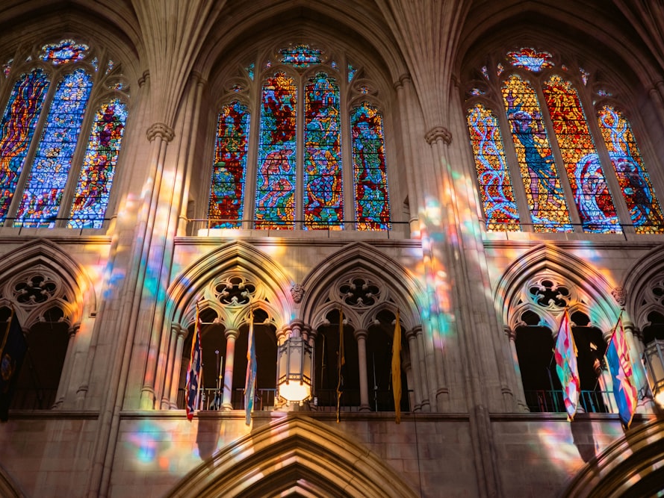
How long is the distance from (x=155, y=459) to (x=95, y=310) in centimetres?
307

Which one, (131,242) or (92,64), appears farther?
(92,64)

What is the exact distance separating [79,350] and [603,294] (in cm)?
859

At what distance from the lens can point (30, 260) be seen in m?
15.3

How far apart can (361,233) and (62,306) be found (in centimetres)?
527

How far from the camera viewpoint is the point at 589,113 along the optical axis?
19.1m

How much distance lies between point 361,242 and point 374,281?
726mm

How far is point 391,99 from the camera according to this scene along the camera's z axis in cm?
1896

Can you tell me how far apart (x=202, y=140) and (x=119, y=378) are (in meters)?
6.29

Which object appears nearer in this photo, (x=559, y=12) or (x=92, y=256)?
(x=92, y=256)

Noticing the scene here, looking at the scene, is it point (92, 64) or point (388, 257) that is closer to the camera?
point (388, 257)

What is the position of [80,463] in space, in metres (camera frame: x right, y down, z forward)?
(-3.45, 2.93, 12.36)

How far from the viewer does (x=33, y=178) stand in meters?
17.7

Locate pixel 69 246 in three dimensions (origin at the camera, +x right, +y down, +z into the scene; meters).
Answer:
(-4.49, -0.04, 15.45)

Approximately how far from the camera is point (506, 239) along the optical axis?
51.8ft

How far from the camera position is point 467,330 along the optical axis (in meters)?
14.0

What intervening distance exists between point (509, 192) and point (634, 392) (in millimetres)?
6006

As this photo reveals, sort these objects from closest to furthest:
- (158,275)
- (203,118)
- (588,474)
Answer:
(588,474) → (158,275) → (203,118)

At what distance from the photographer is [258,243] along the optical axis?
15531mm

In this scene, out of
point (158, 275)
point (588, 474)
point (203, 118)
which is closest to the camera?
point (588, 474)

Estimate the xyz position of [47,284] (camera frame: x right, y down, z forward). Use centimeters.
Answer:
(-476, 60, 1512)

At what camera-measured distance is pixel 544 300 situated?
15.3 metres

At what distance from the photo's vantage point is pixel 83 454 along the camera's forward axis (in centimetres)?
1246
